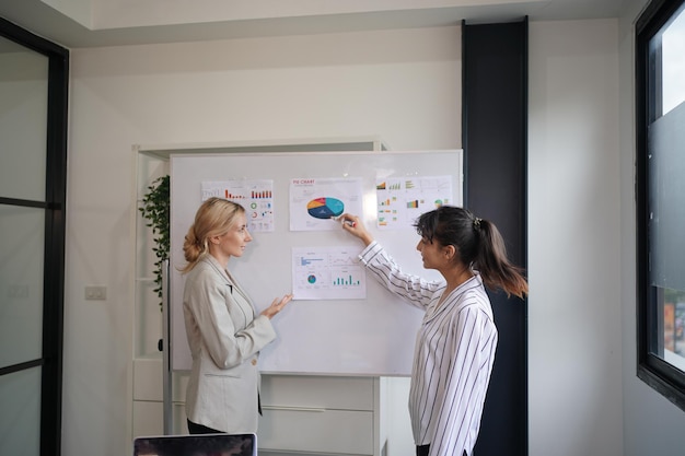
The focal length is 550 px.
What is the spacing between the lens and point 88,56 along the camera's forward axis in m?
3.35

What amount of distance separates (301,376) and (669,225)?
1710 millimetres

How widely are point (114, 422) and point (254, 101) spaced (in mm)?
2092

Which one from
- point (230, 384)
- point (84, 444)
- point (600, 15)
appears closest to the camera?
point (230, 384)

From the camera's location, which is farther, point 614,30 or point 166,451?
point 614,30

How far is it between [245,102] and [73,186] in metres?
1.20

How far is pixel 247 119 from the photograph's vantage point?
10.4 feet

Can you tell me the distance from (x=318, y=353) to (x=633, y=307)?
5.01ft

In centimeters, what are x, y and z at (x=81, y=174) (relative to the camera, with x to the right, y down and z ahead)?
(-160, -33, 336)

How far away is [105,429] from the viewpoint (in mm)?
3295

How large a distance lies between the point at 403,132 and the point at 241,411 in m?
1.67

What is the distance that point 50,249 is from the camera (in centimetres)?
327

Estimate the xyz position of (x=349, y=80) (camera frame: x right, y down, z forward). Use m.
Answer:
(0.04, -0.83, 3.07)

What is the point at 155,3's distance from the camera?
2.96m

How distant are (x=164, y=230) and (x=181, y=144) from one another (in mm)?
478

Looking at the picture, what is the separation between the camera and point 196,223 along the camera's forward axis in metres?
2.32

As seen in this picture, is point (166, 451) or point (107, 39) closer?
point (166, 451)

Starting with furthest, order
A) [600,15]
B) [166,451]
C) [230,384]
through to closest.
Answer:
[600,15], [230,384], [166,451]

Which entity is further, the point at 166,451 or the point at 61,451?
the point at 61,451

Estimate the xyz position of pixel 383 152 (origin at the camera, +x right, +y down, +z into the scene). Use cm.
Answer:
(18, -33, 242)

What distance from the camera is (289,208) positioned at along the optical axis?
2.48 meters

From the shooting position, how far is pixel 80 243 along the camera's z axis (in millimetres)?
3350

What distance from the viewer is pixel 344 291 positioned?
2443 millimetres
